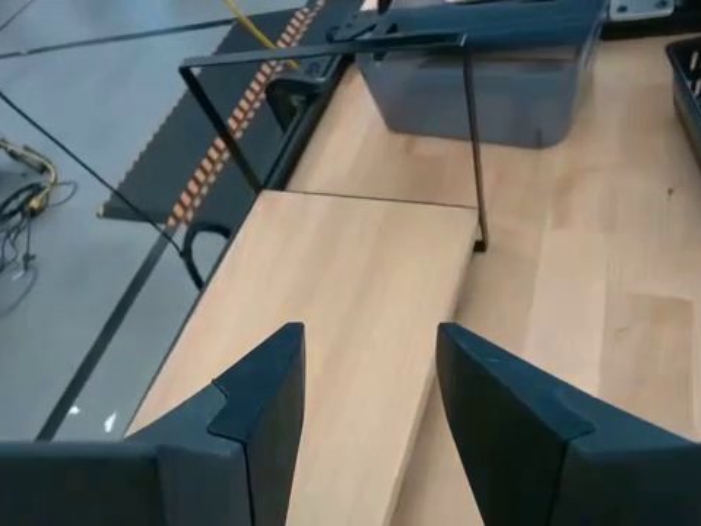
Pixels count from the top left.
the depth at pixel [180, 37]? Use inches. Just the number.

108.2

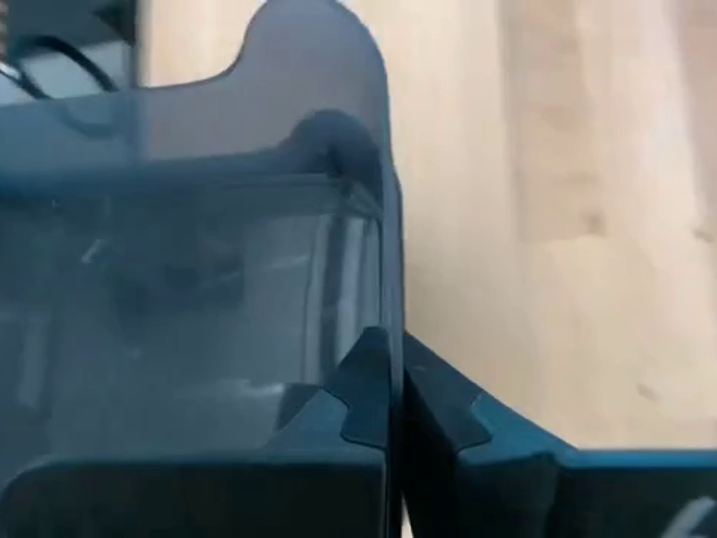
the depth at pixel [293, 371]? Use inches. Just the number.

8.4

